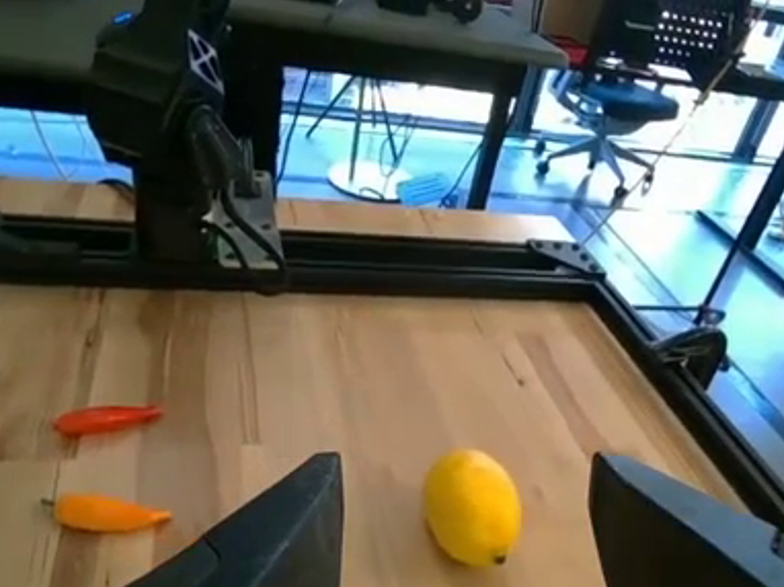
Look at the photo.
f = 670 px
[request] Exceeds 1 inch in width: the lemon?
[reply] yes
